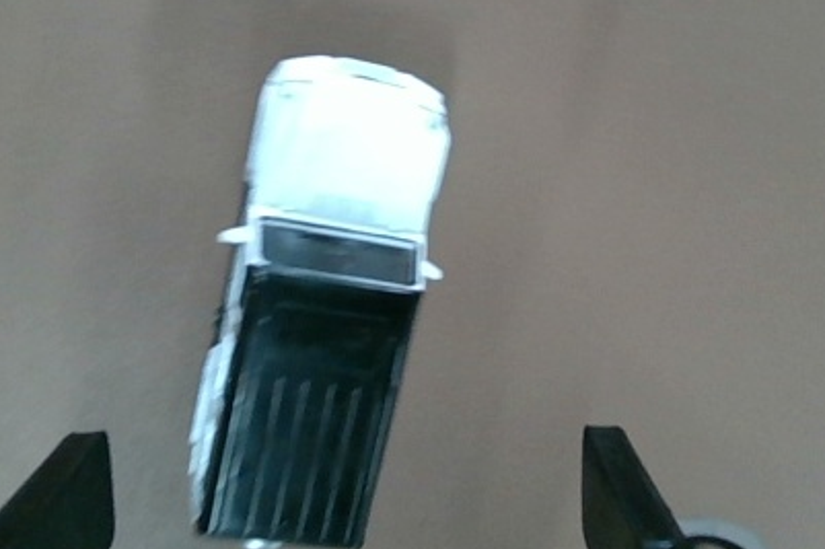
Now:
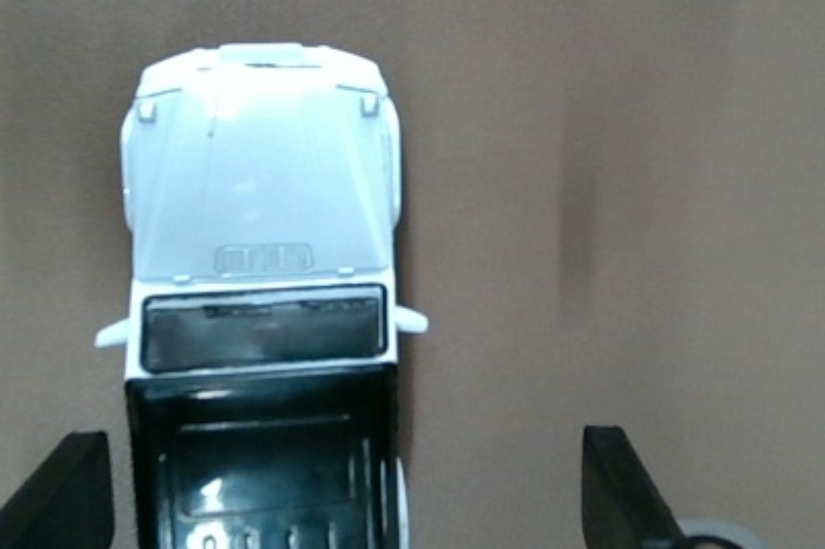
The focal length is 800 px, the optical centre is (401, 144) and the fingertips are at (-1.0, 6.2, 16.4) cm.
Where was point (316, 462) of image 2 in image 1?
[358, 344]
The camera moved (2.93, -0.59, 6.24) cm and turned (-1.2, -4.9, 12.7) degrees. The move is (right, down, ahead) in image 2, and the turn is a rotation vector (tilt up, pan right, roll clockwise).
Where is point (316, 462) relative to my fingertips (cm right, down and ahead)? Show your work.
Match in image 1: (358, 344)
Lens distortion: small
With the camera's turn undone = (358, 344) rotated by (1.2, 4.9, -12.7) degrees = (469, 324)
Shift in x = 469 - 316 = 153 px
Pixels from centre = 469 - 401 = 68 px
Depth = (focal length · move right - pixels from centre · move ahead) / shift = (800 · 2.93 - 68 · 6.24) / 153 = (2344 - 424.32) / 153 = 1919.68 / 153 = 12.5 cm
Right of the camera = (x - centre x) · depth / focal length = (316 - 401) · 12.5 / 800 = -1.3 cm
Down from the camera = (y - centre y) · depth / focal length = (462 - 144) · 12.5 / 800 = 5.0 cm
From the fingertips = (right, down, depth) - fingertips = (-1.3, 5.0, 12.5) - (-1.0, 6.2, 16.4) = (-0.3, -1.2, -3.9) cm
Would the fingertips close on that exact spot? maybe
